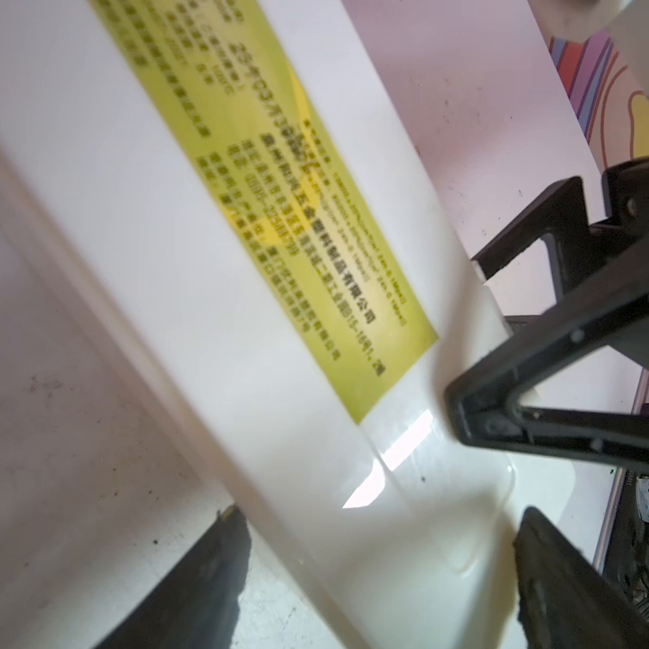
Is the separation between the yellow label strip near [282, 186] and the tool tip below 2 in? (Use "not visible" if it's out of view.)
no

